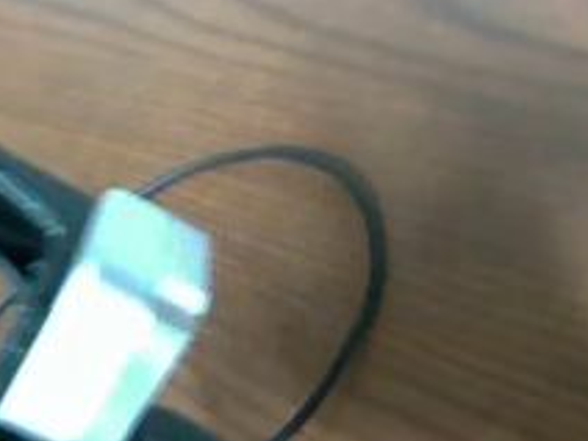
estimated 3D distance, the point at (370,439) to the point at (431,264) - 7.1 centimeters
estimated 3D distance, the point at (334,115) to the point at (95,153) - 14.1 centimeters
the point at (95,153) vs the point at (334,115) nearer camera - The point at (334,115)
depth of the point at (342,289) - 36.7 centimeters
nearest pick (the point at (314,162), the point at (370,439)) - The point at (370,439)
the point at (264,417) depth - 36.0 centimeters
